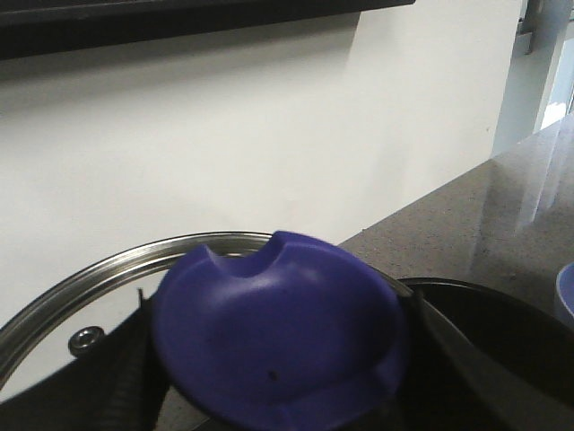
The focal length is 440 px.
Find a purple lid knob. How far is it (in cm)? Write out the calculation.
Position in the image: (283, 337)
Opposite edges: (152, 331), (406, 331)
Size in the image = 406 - 152 = 254 px
Real size ≈ 5.7 cm
Distance = focal length * real size / size in the image = 440 * 5.7 / 254 = 9.9 cm
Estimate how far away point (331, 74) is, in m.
0.481
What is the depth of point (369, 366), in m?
0.097
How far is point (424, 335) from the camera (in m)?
0.103
